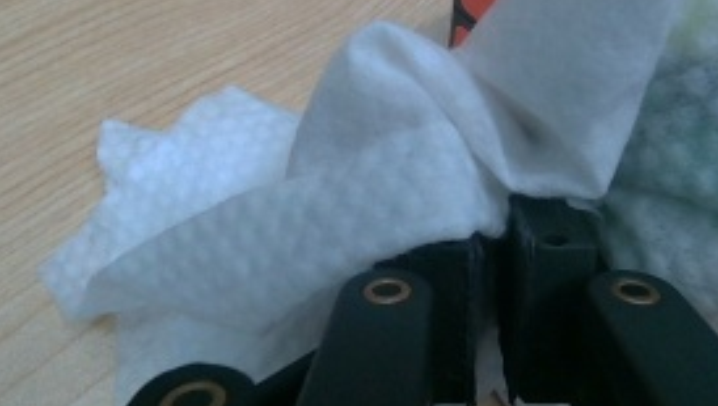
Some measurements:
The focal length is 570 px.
Operator: Please compute the straight-line distance between the bunched white wipe at (656,132) and the spot at pixel (399,210). Answer in millimeters. No need to be exact. Spell it out.
Robot: Twenty-nine millimetres.
Operator: Say how far the spot at pixel (399,373) is from the spot at pixel (95,273). Answer in millimeters. No need to be exact. Spell it out.
Robot: Seventy-three millimetres.
Operator: How far apart are the spot at pixel (383,378) and the spot at pixel (239,179) in real space, point to point? Answer in millimeters. No need to be exact. Spell it out.
Robot: Sixty-one millimetres.
Operator: How far from the camera would you say the bunched white wipe at (656,132) is? Answer in millimeters. No need to be exact. Spell it out.
Robot: Fifty-six millimetres.
Operator: Estimate how far from the lens the spot at pixel (399,210) is. Answer in millimeters. No need to be exact. Spell it out.
Robot: Sixty-two millimetres.
